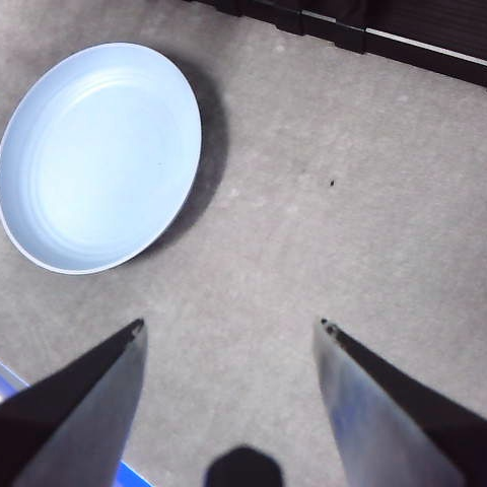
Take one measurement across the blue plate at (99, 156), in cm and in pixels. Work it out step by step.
Real span ≈ 19.9 cm
Edge pixels: (25, 256), (171, 62)
Apparent span = √((171 - 25)² + (256 - 62)²) = 243 px
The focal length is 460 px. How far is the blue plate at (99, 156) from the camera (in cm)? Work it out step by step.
Distance from the camera = focal length × real span / apparent span = 460 × 19.9 / 243 = 37.7 cm
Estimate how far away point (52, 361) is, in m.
0.385
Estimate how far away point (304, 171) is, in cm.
34.3
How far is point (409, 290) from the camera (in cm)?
30.3
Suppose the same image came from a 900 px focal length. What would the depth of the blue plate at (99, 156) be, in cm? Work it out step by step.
Distance from the camera = focal length × real span / apparent span = 900 × 19.9 / 243 = 73.7 cm
